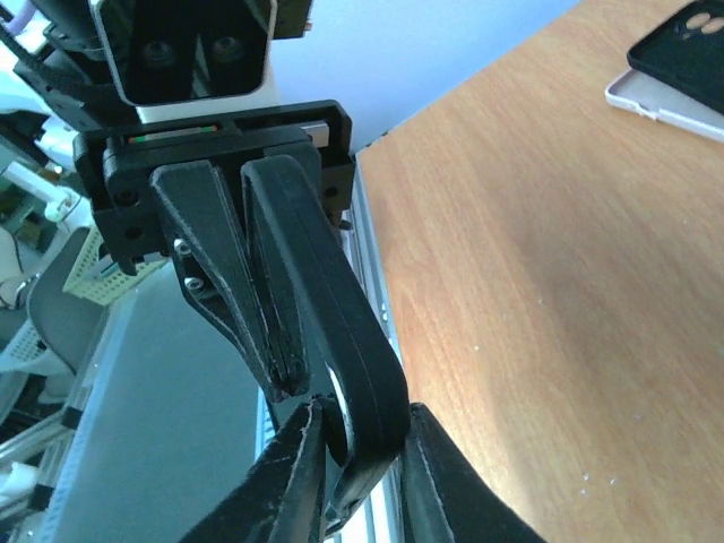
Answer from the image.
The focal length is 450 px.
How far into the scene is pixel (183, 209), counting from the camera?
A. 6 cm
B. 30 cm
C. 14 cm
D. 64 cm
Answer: C
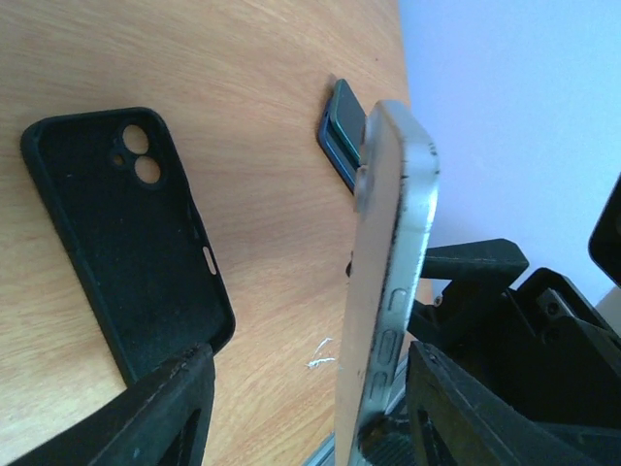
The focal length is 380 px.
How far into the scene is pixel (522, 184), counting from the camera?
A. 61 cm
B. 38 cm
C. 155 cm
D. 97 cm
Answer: A
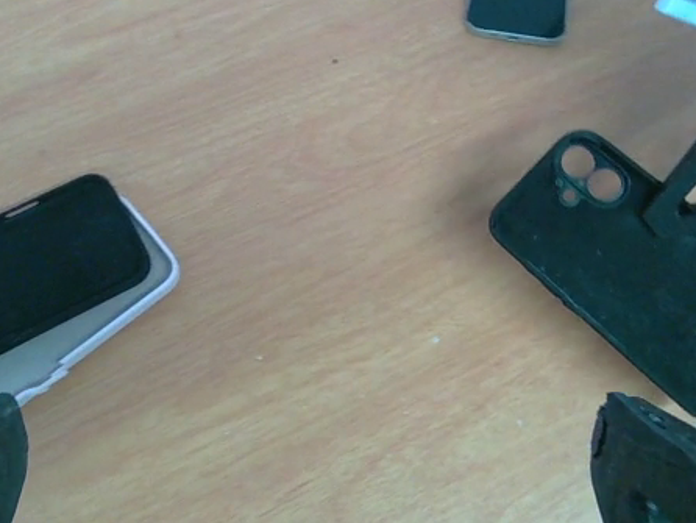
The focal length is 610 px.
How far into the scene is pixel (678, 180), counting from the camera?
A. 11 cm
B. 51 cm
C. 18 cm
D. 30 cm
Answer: D
